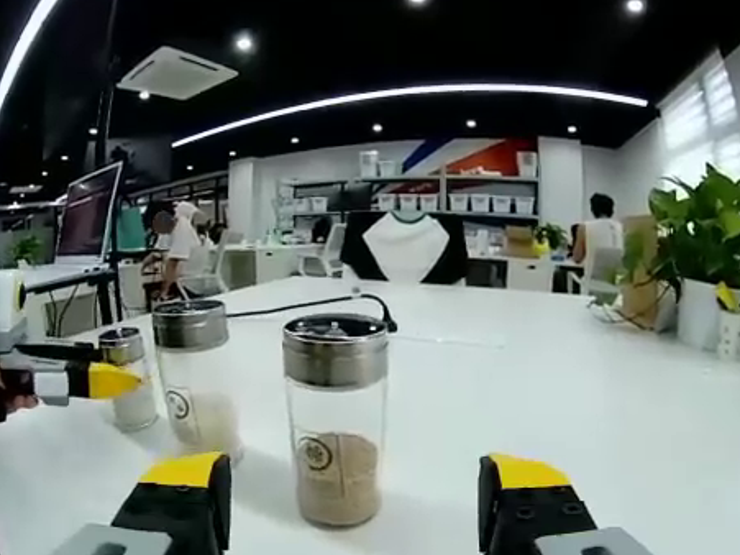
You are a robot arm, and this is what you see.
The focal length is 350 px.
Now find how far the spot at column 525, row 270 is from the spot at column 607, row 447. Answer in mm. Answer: 2581 mm
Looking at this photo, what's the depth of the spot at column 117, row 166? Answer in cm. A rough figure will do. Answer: 61 cm
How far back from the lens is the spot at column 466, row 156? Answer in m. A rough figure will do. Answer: 5.00 m
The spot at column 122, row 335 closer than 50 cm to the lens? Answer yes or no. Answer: Yes
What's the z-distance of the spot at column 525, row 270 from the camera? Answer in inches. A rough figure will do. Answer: 101 in
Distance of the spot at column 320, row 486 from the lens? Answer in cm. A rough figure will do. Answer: 16 cm
